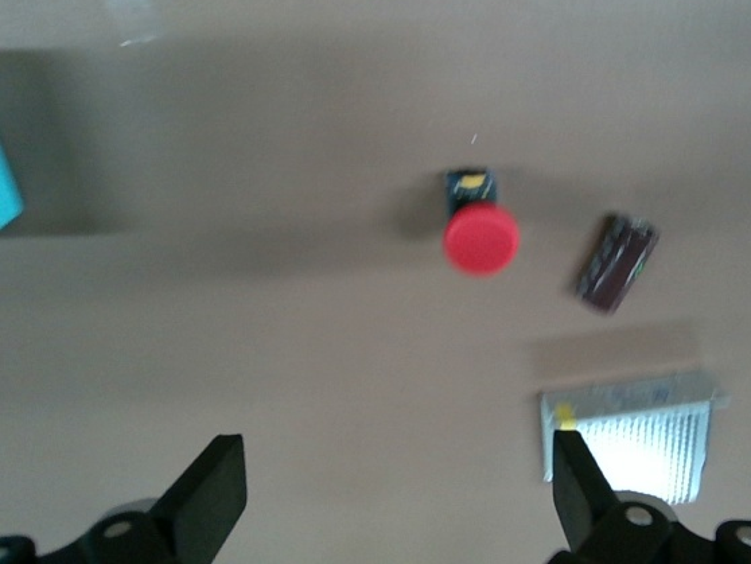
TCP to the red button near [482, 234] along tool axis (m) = 0.10
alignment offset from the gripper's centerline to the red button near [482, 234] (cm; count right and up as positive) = 3, 6
